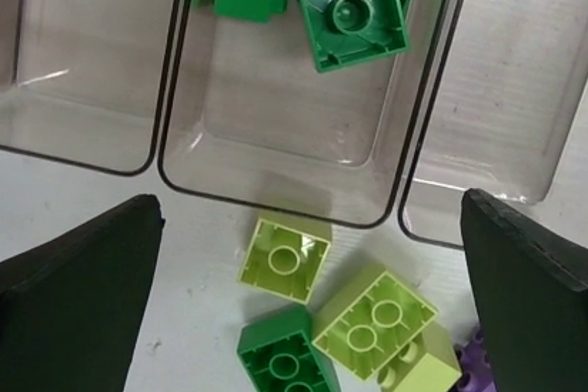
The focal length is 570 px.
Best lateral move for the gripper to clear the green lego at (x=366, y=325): left.
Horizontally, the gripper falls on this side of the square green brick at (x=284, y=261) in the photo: right
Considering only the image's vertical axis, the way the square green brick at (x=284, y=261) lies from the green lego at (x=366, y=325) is up.
